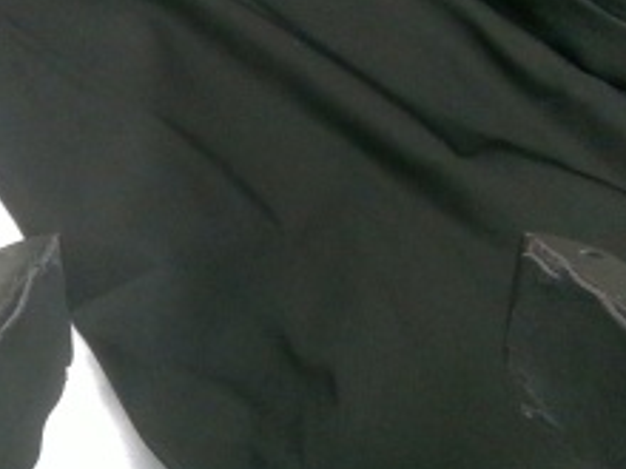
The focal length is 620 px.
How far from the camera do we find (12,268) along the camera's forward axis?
0.260 feet

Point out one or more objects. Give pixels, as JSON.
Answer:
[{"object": "black cloth", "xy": [308, 177]}]

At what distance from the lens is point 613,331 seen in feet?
0.263

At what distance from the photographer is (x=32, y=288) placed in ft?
0.254

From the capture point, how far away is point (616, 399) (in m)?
0.081

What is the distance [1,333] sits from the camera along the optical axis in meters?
0.068

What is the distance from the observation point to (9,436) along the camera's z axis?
0.232ft

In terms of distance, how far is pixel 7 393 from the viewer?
0.070 metres

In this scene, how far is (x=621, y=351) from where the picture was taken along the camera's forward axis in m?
0.079
